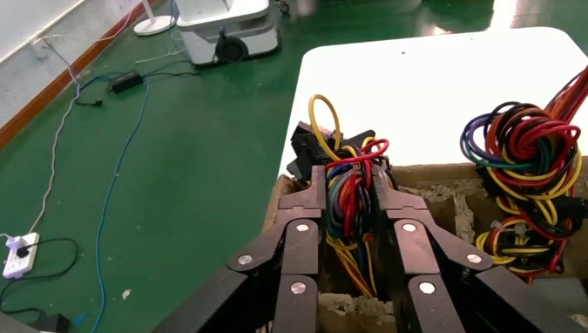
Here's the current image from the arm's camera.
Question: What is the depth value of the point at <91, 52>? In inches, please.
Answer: 119.1 in.

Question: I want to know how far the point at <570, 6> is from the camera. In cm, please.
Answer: 231.7 cm.

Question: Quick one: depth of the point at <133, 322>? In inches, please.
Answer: 53.1 in.

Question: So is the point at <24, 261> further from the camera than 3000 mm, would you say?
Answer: No.

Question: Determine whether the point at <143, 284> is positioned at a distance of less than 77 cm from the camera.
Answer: No.

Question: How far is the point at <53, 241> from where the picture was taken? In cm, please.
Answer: 170.9 cm.

